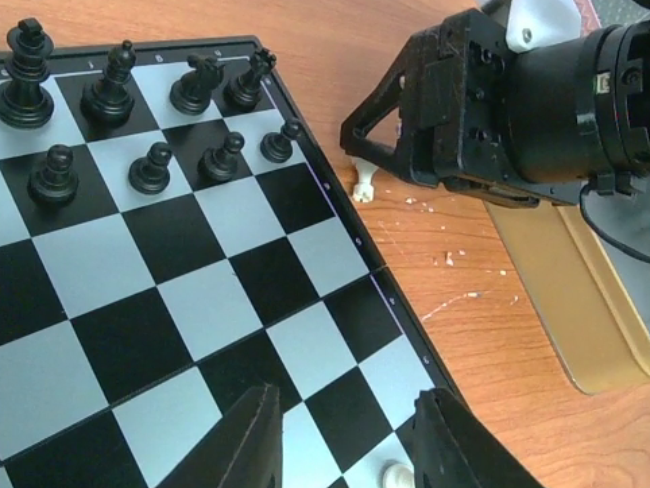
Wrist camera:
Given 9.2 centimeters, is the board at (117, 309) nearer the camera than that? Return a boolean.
False
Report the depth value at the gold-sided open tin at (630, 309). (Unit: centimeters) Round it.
28
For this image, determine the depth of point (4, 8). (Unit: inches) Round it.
9
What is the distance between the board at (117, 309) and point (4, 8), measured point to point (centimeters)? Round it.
15
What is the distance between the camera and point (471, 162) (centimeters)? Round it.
20
